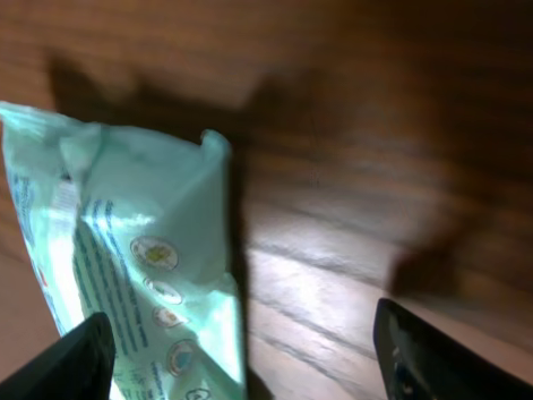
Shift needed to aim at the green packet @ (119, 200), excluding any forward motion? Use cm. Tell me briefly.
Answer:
3.0 cm left and 3.2 cm up, roughly.
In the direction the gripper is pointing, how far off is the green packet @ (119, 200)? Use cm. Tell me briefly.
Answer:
1.5 cm along the approach axis.
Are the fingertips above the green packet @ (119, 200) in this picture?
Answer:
No.
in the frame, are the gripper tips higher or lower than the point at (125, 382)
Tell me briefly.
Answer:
In the frame, the gripper tips appear higher than the point at (125, 382).
